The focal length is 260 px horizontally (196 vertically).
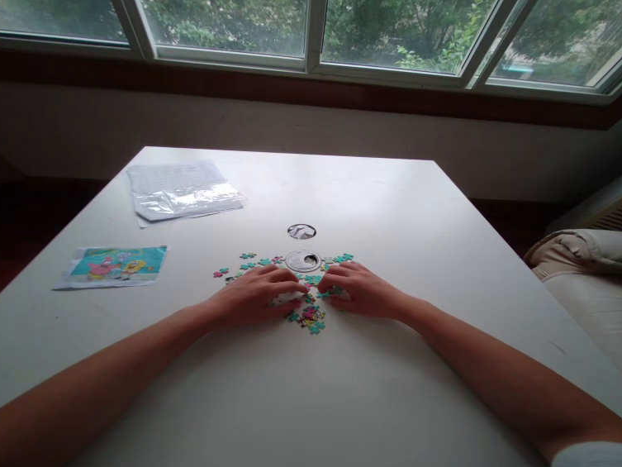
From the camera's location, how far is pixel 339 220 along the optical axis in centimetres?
58.7

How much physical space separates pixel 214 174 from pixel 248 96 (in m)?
0.847

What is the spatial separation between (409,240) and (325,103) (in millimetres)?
1153

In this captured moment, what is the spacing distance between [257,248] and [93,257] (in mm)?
290

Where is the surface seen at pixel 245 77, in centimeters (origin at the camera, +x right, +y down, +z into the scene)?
(-28.6, -88.9, 124.3)

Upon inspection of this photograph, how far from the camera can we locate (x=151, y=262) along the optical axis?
1.496 feet

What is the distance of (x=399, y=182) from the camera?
76.6 centimetres

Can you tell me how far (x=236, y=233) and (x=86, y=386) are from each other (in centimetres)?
36.5

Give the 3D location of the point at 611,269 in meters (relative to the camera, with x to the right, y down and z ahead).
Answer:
(1.246, 0.202, 1.036)

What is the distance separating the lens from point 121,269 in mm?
441

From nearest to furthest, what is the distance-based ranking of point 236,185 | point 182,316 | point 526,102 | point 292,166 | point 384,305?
1. point 182,316
2. point 384,305
3. point 236,185
4. point 292,166
5. point 526,102

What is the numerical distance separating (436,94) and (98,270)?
1.565 meters

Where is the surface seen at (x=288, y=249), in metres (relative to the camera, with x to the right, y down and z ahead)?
(-0.043, 0.044, 0.503)

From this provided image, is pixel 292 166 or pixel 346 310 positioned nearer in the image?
pixel 346 310

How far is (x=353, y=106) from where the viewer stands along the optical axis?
135.2 cm

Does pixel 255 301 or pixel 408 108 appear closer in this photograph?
pixel 255 301

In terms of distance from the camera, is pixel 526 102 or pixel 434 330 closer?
pixel 434 330

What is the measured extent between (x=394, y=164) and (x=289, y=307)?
70.8cm

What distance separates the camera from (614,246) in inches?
39.97

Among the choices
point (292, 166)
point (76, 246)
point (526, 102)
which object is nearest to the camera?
point (76, 246)

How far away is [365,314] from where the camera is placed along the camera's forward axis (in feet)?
1.171

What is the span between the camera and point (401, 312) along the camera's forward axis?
0.334m

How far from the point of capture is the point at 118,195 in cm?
61.2
